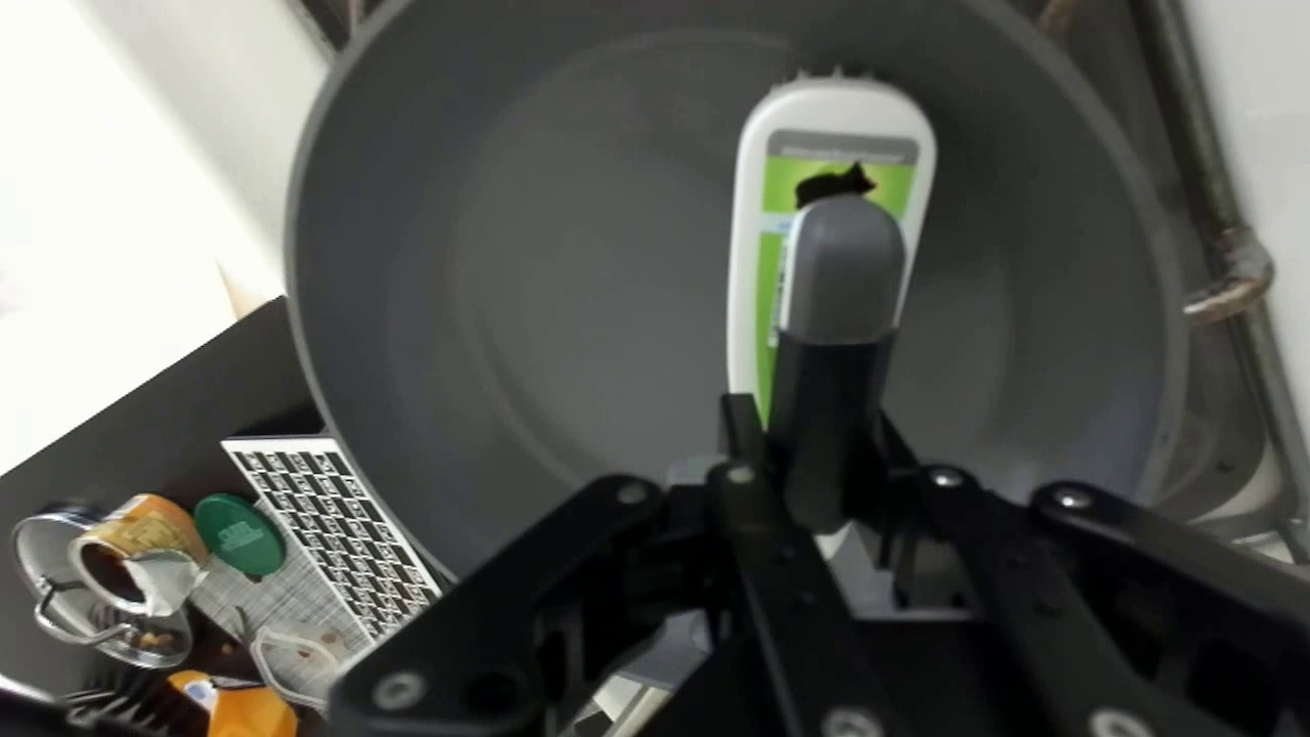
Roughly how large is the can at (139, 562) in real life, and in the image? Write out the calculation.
Physical size ≈ 10.9 cm
Opposite edges: (96, 594), (194, 524)
Size in pixels = sqrt((194 - 96)^2 + (594 - 524)^2) = 120 px
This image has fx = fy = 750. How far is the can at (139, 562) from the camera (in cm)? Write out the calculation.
Distance from the camera = focal length * physical size / size in pixels = 750 * 10.9 / 120 = 68.1 cm
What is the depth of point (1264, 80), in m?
0.184
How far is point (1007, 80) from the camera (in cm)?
13.5
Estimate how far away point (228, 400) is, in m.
0.605
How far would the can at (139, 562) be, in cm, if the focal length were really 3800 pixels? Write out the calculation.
Distance from the camera = focal length * physical size / size in pixels = 3800 * 10.9 / 120 = 345.2 cm
